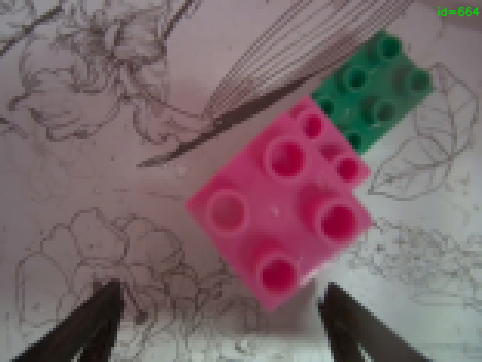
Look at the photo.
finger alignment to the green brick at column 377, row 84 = 6 centimeters to the right, then 8 centimeters up
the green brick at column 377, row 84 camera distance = 8 centimeters
